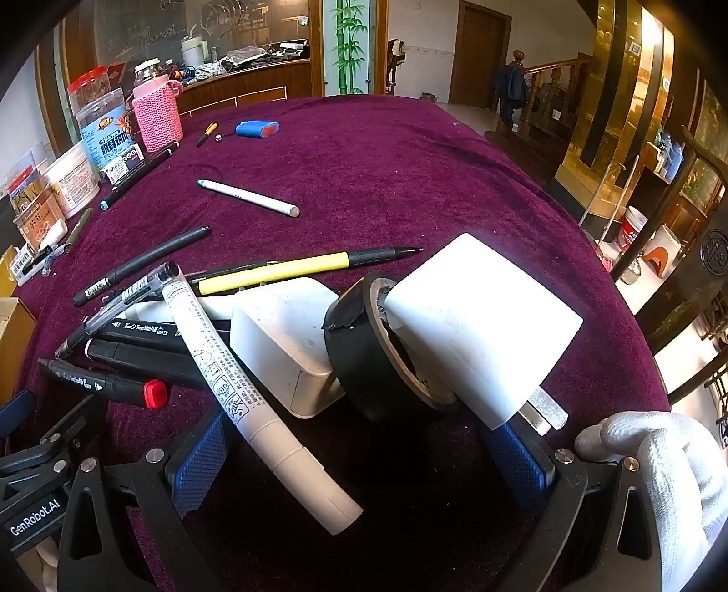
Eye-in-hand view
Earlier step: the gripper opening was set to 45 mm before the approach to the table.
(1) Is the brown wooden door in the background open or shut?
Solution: Shut
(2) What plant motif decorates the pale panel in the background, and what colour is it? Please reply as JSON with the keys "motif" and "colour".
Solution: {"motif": "bamboo", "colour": "green"}
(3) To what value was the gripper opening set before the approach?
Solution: 45 mm
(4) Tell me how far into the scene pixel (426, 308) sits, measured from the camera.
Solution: The distance from the camera to pixel (426, 308) is 80 mm.
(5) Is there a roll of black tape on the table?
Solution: Yes, there is a roll of black tape on the table.
